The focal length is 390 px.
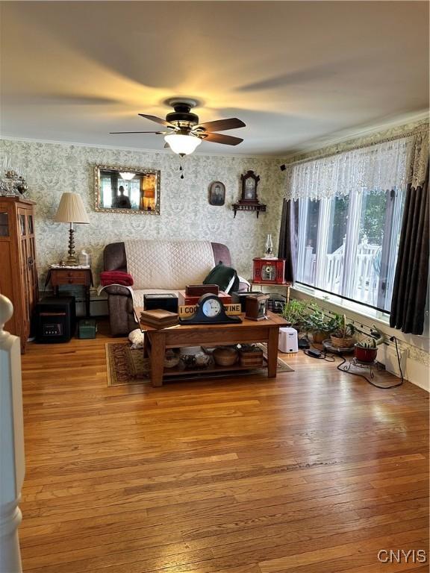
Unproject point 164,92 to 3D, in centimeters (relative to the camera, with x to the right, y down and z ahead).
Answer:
(-38, -146, 293)

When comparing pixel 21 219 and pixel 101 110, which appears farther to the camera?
pixel 21 219

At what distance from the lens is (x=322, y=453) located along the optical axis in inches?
97.0

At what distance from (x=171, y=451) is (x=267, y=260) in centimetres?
338

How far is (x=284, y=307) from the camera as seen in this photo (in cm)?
519

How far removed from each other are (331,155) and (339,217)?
738mm

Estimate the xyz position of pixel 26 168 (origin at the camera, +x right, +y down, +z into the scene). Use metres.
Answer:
(-2.41, -1.50, 5.00)

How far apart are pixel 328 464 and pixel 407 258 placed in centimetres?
204

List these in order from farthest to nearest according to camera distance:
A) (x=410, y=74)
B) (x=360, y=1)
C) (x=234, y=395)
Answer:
(x=234, y=395), (x=410, y=74), (x=360, y=1)

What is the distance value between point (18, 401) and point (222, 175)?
533 cm

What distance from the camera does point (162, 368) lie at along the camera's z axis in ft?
11.0

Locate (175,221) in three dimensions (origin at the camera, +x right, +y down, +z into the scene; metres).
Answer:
(-0.58, -0.95, 5.70)

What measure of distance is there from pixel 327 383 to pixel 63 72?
10.5 ft

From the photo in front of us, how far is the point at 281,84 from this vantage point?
272 cm

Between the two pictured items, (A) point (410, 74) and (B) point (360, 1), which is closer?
(B) point (360, 1)

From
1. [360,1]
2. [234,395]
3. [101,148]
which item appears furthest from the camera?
[101,148]

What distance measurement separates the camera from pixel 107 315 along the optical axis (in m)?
5.58

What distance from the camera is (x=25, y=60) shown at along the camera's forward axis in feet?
7.86

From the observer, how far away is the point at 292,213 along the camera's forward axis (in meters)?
5.63

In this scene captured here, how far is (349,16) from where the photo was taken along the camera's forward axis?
5.86 ft

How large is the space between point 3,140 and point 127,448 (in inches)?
168

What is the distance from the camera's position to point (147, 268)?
209 inches

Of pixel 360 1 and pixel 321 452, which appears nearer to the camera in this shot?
pixel 360 1
